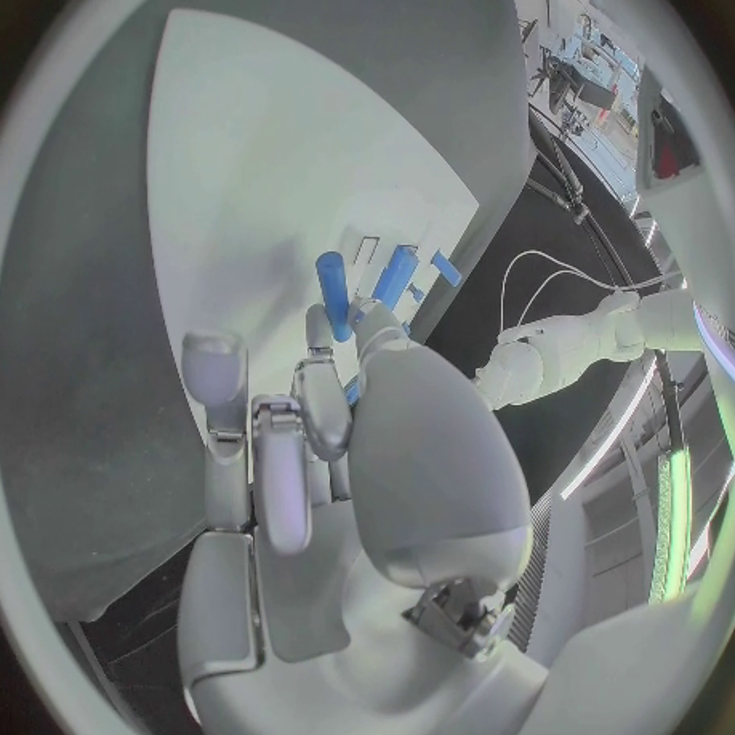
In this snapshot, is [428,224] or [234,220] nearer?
[234,220]

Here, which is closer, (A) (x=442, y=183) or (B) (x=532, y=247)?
(A) (x=442, y=183)

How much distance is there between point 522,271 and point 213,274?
2.716ft

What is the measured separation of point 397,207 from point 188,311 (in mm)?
155

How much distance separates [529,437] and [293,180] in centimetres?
119.5

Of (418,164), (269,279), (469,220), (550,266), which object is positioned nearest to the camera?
(269,279)

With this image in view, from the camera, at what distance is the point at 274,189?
80mm

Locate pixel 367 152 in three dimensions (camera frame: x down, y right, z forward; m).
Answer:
(-0.099, 0.000, 0.101)

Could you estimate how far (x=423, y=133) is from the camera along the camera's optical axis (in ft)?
0.389

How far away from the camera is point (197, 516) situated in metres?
0.233

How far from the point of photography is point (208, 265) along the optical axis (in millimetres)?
77

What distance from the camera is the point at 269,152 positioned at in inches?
2.64

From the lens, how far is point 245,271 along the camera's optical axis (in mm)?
95

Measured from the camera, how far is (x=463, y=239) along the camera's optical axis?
35.0cm

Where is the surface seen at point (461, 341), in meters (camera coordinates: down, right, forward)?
(-0.082, 0.376, 0.810)

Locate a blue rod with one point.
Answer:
[335, 297]

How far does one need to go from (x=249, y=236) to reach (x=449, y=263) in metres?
0.244

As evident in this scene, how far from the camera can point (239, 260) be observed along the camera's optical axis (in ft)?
0.289
